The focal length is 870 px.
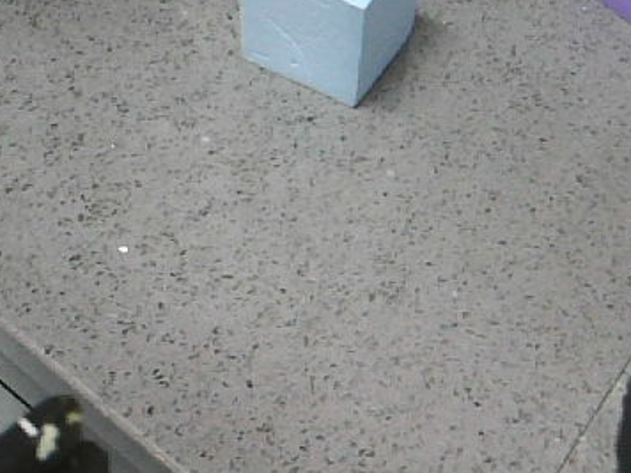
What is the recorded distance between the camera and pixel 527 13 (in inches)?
16.92

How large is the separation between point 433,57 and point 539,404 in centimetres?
17.6

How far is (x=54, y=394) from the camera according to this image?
338 mm

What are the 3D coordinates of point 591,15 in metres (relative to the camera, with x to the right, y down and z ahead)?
(0.137, -0.110, 0.431)

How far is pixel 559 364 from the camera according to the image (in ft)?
1.056

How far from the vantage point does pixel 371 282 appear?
1.110ft

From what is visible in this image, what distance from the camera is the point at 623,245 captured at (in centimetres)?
35.3

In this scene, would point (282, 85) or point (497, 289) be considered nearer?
point (497, 289)

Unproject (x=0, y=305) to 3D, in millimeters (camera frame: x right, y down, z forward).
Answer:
(-116, 25, 328)

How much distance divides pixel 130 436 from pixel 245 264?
0.078m

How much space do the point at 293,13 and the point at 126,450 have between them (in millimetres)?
186

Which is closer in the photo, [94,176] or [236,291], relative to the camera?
[236,291]

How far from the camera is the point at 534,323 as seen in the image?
331mm

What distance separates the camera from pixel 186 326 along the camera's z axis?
325 mm

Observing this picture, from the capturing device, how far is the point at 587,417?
0.311 m

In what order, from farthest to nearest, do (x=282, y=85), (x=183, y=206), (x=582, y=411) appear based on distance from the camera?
(x=282, y=85) > (x=183, y=206) > (x=582, y=411)

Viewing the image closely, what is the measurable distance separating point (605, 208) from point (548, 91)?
0.068m

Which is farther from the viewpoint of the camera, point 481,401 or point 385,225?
point 385,225

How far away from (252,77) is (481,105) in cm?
10.5

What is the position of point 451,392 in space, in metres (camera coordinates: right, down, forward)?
(0.049, 0.056, 0.314)

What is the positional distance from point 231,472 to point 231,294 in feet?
0.223

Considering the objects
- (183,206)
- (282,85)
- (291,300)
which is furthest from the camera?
(282,85)

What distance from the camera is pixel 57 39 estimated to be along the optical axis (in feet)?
1.332
